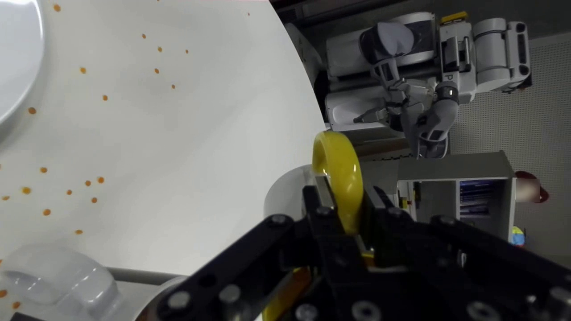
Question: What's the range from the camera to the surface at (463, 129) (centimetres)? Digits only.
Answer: 242

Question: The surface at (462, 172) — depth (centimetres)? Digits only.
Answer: 217

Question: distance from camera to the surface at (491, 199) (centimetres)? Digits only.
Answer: 221

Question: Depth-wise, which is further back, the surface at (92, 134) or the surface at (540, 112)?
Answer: surface at (540, 112)

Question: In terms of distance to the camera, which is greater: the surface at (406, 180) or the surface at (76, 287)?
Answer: surface at (406, 180)

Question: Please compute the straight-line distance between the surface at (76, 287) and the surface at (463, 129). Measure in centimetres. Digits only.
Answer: 276

